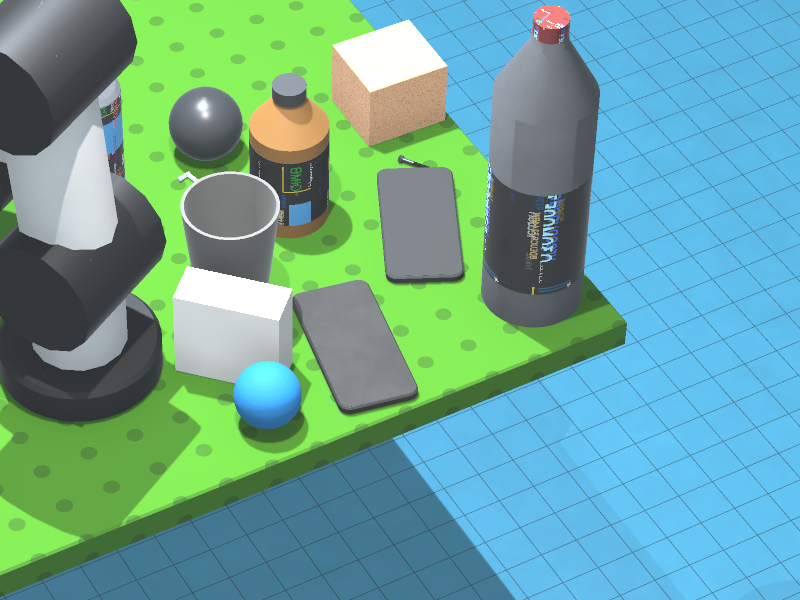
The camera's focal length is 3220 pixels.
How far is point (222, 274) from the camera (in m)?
2.680
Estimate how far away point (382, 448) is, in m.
3.749
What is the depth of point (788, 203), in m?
4.061
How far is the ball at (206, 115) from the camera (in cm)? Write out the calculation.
Actual size ≈ 6.5 cm
Edge pixels: (206, 87), (206, 160)
Size in the image = 160 - 87 = 73 px
Distance = focal length · actual size / size in the image = 3220 · 6.5 / 73 = 286.7 cm
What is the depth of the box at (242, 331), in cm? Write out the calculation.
Actual size ≈ 10.3 cm
Edge pixels: (173, 316), (292, 342)
Size in the image = √((292 - 173)² + (342 - 316)²) = 122 px
Distance = focal length · actual size / size in the image = 3220 · 10.3 / 122 = 271.9 cm
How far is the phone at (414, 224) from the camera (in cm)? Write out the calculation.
Actual size ≈ 6.9 cm
Edge pixels: (381, 228), (457, 221)
Size in the image = √((457 - 381)² + (228 - 221)²) = 76 px
Distance = focal length · actual size / size in the image = 3220 · 6.9 / 76 = 292.3 cm
